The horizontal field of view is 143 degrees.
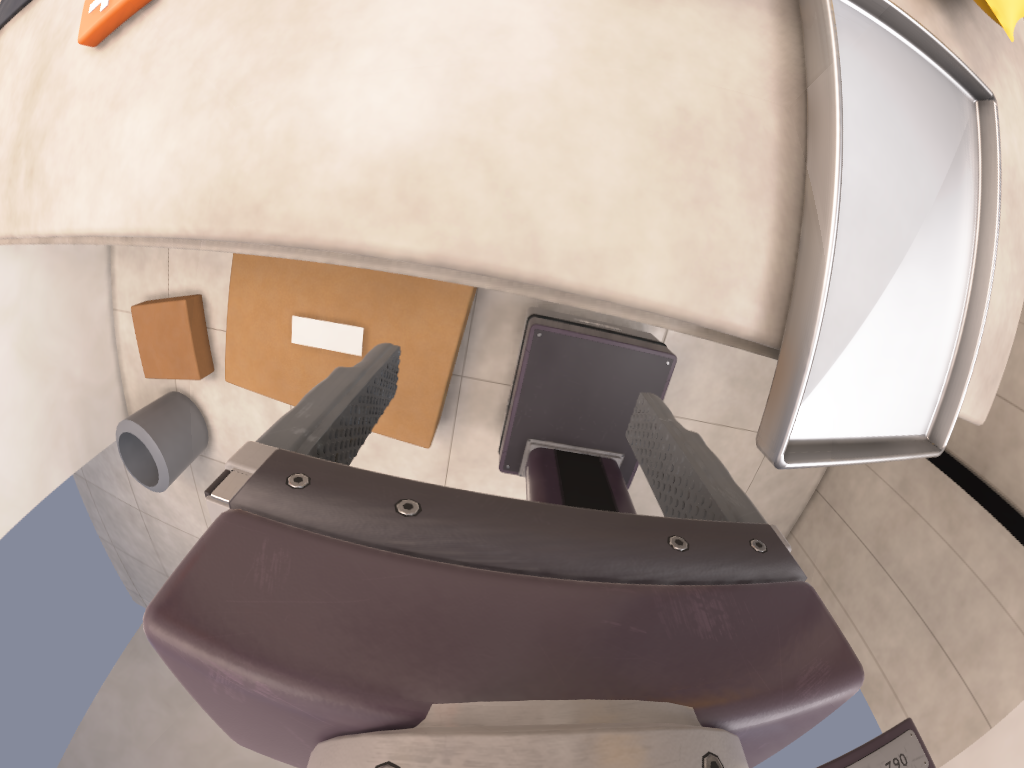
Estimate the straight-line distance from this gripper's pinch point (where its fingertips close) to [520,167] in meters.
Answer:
0.128

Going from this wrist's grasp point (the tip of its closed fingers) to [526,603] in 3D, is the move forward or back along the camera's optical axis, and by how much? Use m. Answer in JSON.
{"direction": "back", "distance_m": 0.134}

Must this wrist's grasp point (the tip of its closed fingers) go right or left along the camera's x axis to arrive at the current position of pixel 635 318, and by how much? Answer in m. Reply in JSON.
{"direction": "right", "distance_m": 0.089}

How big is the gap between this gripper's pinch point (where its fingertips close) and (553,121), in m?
0.154

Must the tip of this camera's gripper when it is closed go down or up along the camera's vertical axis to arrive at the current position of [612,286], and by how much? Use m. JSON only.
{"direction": "up", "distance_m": 0.062}

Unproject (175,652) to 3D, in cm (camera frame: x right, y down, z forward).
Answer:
(-4.1, 3.2, 3.0)

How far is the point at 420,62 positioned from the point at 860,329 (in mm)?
354

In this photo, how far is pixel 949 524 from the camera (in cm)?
73.2

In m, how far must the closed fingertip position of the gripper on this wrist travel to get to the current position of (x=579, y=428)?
0.909

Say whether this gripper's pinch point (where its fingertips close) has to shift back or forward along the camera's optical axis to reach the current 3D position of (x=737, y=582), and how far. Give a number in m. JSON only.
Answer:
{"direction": "back", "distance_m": 0.125}

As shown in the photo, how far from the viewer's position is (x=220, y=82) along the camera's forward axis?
0.577 ft

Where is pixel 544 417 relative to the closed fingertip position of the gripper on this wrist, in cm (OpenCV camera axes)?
(8.1, 8.3, 87.3)

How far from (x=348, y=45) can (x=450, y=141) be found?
0.098m

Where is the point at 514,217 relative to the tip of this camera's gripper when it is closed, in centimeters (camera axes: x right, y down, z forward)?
(-0.1, -9.9, 3.5)

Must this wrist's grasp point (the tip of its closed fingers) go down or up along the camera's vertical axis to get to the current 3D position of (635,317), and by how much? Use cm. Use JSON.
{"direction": "up", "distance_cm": 5.3}

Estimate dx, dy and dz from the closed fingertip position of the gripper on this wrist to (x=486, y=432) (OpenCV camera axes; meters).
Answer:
(-0.087, 0.157, 1.166)

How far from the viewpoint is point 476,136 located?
7.96 inches

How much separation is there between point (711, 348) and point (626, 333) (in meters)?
0.369

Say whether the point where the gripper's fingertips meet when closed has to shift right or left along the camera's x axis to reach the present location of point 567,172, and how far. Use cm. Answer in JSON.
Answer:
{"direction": "right", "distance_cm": 2.9}

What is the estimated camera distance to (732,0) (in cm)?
15.5
